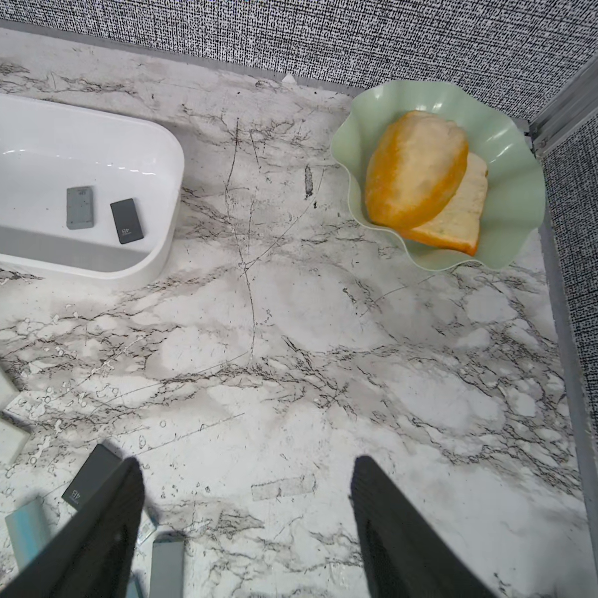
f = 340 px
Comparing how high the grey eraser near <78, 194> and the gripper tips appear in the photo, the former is higher.
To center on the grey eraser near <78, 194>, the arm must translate left.
